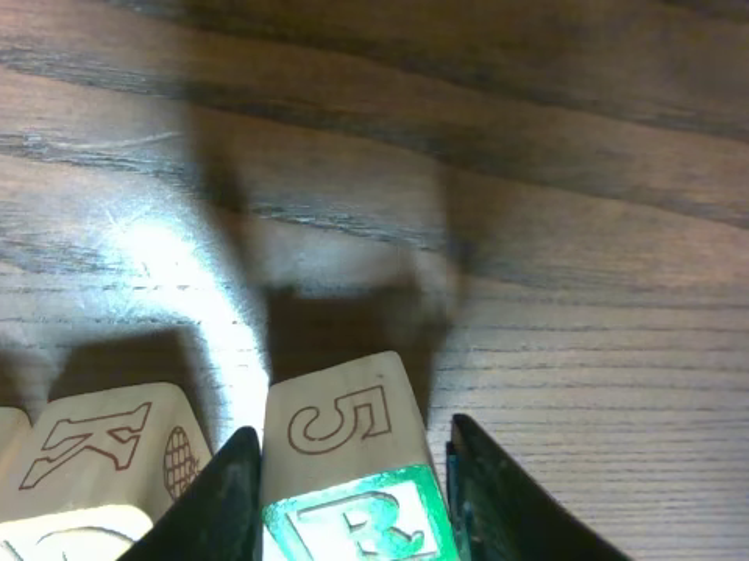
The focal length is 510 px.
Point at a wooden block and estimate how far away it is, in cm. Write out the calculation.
Position in the image: (351, 501)
Edges: (262, 498), (428, 453)
Size in the image = sqrt((428 - 262)^2 + (498 - 453)^2) = 172 px
Real size ≈ 2.9 cm
Depth = focal length * real size / size in the image = 510 * 2.9 / 172 = 8.6 cm
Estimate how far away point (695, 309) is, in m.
0.109
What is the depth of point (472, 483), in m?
0.075
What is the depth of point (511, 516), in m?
0.061
